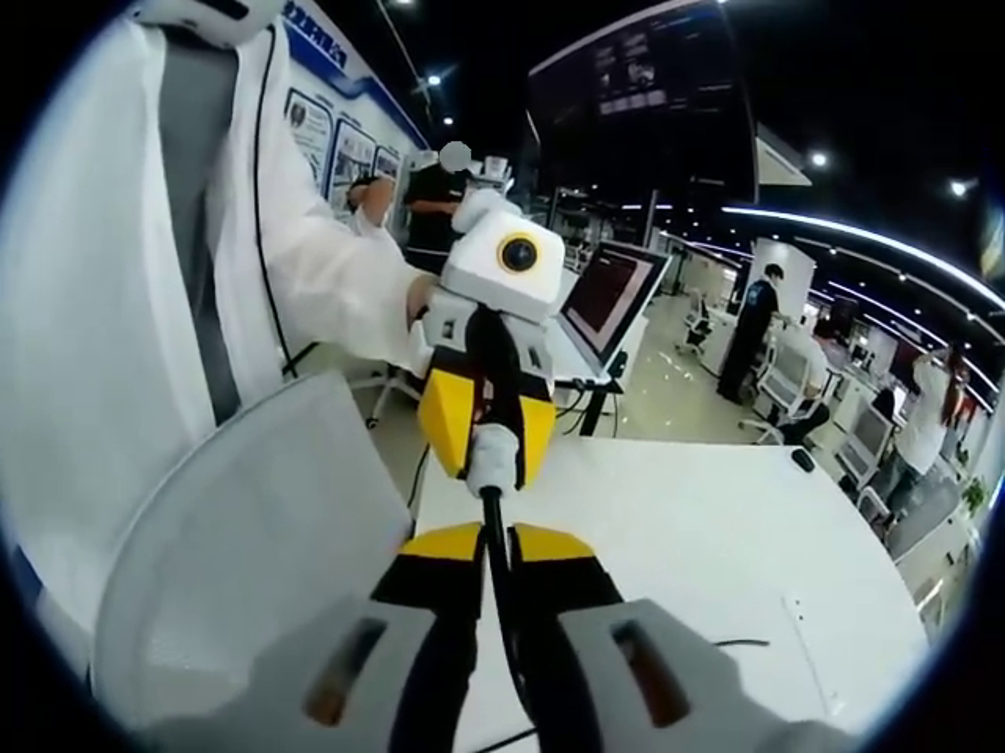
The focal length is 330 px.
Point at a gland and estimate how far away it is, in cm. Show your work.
Location: (490, 458)
Endpoints: (471, 460), (515, 463)
Size in pixels = √((515 − 471)² + (463 − 460)²) = 44 px
Physical size ≈ 1.8 cm
Distance = focal length × physical size ÷ size in pixels = 330 × 1.8 ÷ 44 = 13.5 cm
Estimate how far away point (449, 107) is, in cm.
309.8
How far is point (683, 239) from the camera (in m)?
4.64
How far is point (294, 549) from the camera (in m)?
0.21
